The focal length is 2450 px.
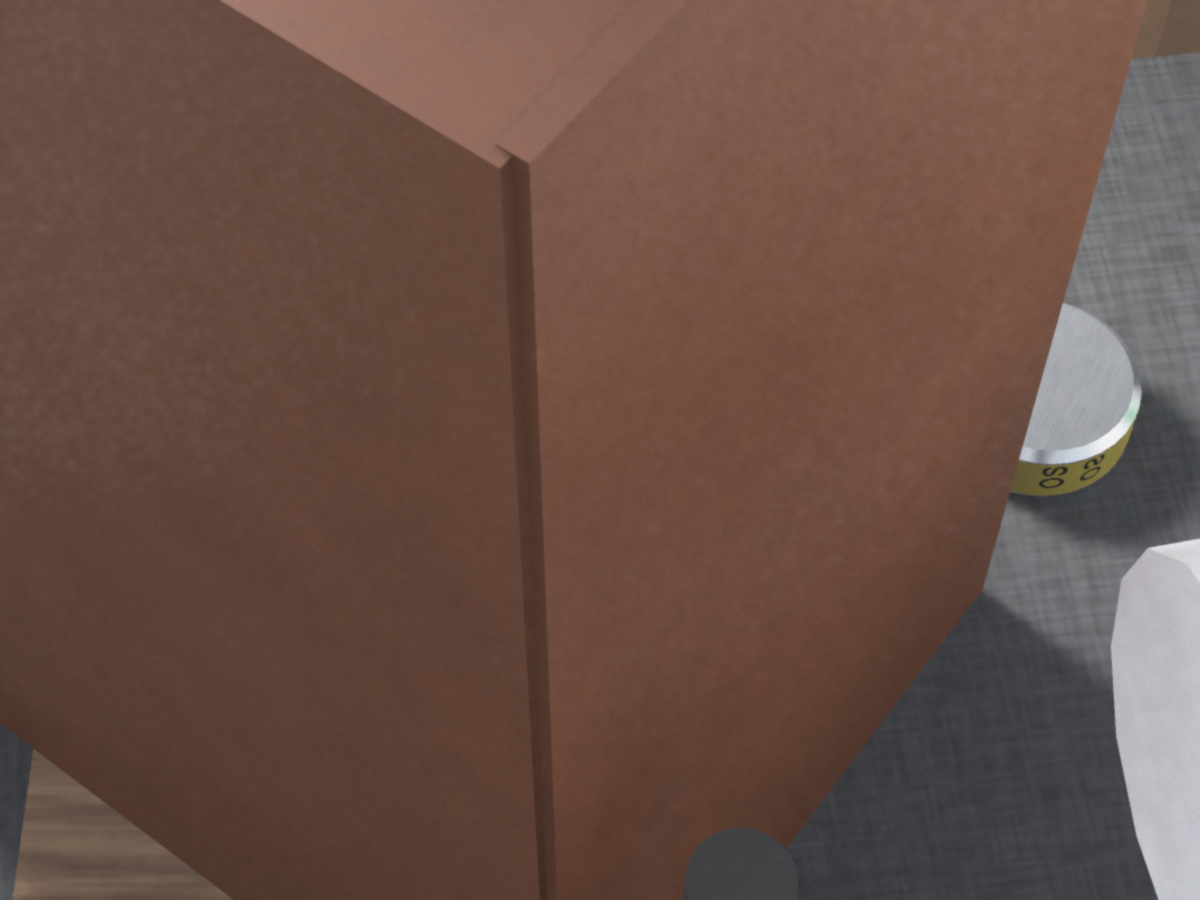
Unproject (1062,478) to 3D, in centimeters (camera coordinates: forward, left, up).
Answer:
(104.3, -19.7, -1.2)

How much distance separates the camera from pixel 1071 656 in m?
1.019

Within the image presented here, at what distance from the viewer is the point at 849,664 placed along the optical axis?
34.74 inches

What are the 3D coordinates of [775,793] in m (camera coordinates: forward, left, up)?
(0.895, -0.064, -0.126)

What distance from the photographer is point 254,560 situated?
649mm

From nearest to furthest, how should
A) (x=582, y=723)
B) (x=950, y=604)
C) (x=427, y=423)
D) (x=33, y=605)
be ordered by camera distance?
(x=427, y=423)
(x=582, y=723)
(x=33, y=605)
(x=950, y=604)

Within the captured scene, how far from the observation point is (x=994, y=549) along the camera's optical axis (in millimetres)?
1046

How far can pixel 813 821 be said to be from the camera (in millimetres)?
980

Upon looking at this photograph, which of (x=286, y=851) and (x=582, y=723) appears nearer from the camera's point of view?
(x=582, y=723)

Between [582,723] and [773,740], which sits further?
[773,740]

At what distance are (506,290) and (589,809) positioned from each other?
0.268m

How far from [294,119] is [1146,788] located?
0.253m

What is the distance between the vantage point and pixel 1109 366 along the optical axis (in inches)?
41.47

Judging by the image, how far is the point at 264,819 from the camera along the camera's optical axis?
2.757 ft

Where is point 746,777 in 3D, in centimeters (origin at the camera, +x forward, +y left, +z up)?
(83.7, -5.0, -11.2)

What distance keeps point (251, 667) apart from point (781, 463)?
17.5cm

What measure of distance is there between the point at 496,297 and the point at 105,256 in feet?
0.473

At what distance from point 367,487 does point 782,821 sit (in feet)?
1.366

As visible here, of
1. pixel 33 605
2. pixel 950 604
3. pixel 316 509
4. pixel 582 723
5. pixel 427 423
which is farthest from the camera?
pixel 950 604

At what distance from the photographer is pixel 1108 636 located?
1.024 meters

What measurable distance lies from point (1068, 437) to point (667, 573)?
451 millimetres

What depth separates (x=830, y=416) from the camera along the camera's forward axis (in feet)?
2.214
